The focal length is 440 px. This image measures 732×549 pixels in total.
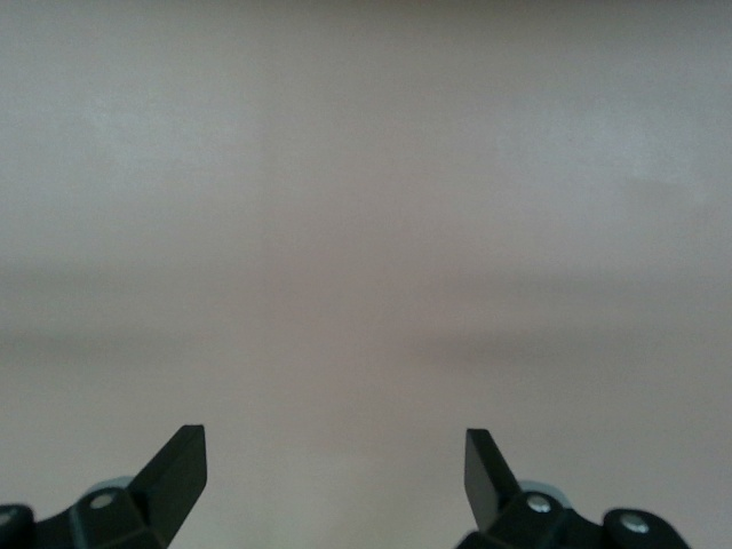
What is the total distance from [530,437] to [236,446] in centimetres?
41.8

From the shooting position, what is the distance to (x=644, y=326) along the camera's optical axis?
1.993ft

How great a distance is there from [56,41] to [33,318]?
1.114ft

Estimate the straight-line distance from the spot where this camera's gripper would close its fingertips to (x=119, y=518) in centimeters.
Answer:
7.9

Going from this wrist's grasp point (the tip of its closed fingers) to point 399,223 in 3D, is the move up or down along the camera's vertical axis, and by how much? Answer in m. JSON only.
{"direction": "up", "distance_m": 0.127}

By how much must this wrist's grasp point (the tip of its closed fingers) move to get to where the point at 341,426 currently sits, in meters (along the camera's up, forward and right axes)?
(-0.149, 0.454, -0.028)

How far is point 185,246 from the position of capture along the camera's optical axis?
1.832ft

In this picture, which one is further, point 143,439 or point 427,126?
point 143,439

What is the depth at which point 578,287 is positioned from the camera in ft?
1.943

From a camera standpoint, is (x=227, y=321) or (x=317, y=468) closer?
(x=227, y=321)

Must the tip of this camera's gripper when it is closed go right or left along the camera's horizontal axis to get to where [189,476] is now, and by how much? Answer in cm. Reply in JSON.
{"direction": "left", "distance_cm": 4.5}

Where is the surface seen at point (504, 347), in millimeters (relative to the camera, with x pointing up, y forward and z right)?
(-97, 605, 186)

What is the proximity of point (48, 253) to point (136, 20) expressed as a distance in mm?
303

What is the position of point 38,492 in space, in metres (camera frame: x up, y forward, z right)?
(-0.304, 0.618, -0.465)

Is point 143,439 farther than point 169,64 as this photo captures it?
Yes

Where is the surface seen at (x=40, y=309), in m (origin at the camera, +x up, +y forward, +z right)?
(-0.043, 0.567, -0.425)

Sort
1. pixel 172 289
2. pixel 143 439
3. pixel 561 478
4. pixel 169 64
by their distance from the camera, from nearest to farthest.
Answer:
pixel 169 64
pixel 172 289
pixel 143 439
pixel 561 478

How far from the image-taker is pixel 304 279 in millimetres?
574

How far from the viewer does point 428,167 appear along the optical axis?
1.812 ft

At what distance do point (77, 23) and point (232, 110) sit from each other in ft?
0.638

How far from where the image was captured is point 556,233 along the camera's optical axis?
1.890 feet

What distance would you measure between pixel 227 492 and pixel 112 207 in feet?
1.379

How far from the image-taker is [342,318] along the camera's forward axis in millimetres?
586

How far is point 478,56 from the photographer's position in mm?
528

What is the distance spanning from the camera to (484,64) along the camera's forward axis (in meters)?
0.530

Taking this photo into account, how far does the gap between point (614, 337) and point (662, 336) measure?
2.74 inches

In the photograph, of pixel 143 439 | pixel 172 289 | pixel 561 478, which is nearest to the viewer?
pixel 172 289
